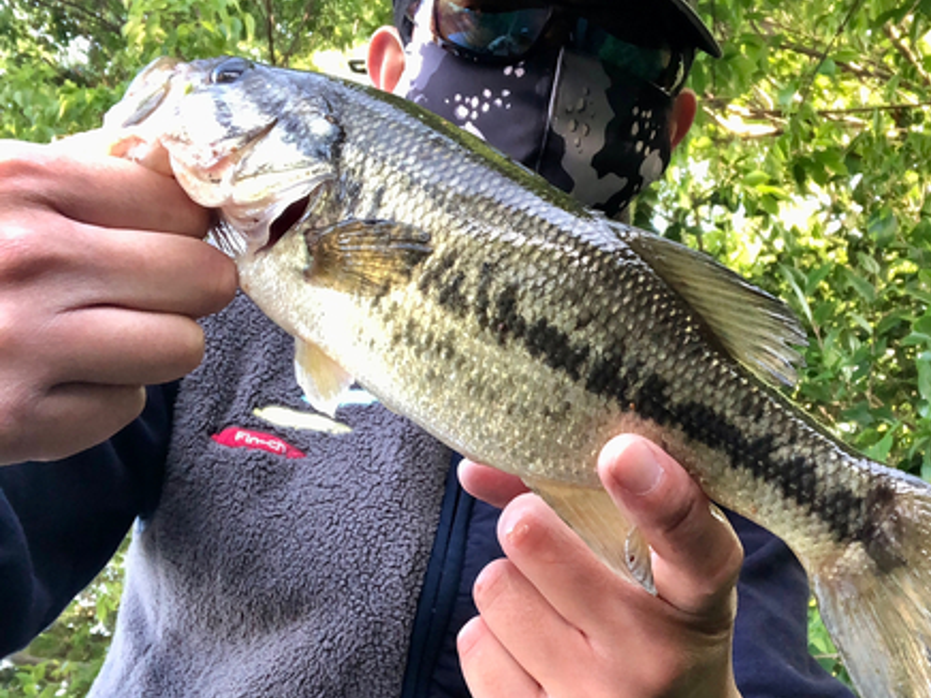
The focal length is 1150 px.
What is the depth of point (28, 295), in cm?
41.5
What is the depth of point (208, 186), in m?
0.451
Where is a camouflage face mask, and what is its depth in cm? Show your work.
Position in the image: (549, 114)
Edges: (406, 58), (667, 161)
Span in the image = √((667 − 406)² + (161 − 58)²) = 281 px
Real span ≈ 15.7 cm
Depth = focal length × real span / span in the image = 1150 × 15.7 / 281 = 64.3 cm
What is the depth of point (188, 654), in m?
0.604
